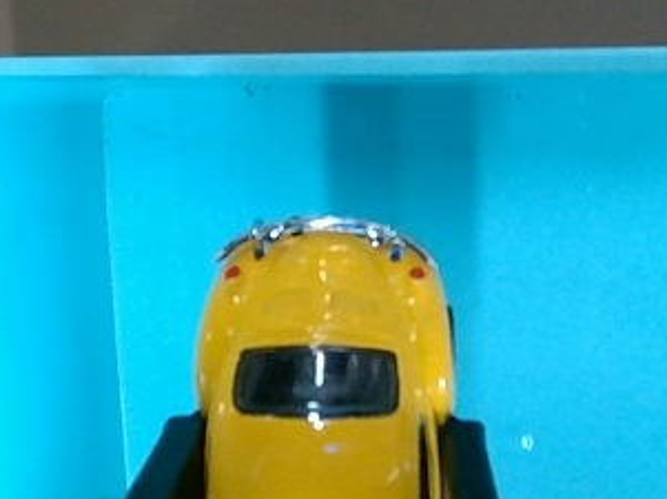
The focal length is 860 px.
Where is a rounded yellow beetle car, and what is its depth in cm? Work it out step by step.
Location: (324, 342)
Opposite edges: (204, 451), (437, 451)
Apparent size = 437 − 204 = 233 px
Real size ≈ 3.9 cm
Depth = focal length × real size / apparent size = 860 × 3.9 / 233 = 14.4 cm
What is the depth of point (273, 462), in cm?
13.6
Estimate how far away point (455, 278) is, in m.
0.267
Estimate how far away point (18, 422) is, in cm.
26.9
